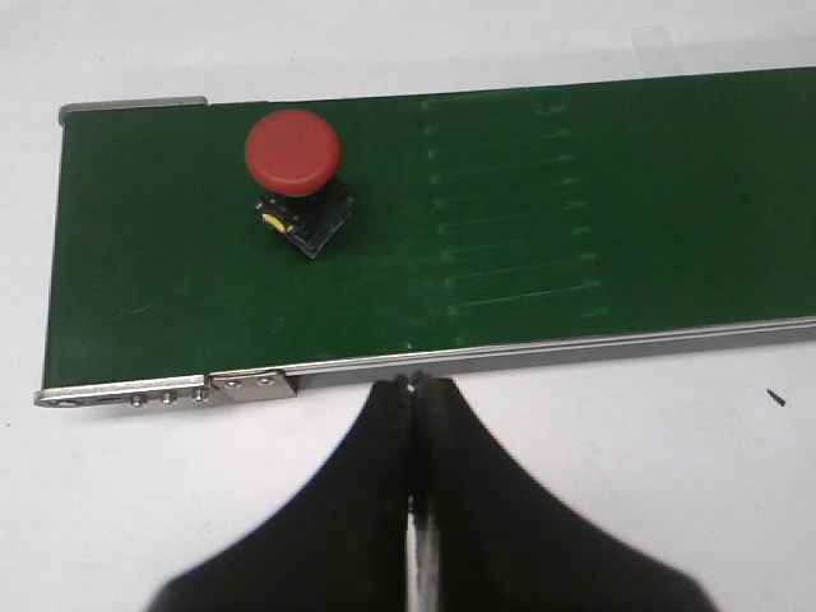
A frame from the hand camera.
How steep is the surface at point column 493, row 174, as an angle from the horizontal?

1°.

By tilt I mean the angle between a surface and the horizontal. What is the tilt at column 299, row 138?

5°.

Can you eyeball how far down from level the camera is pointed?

73°.

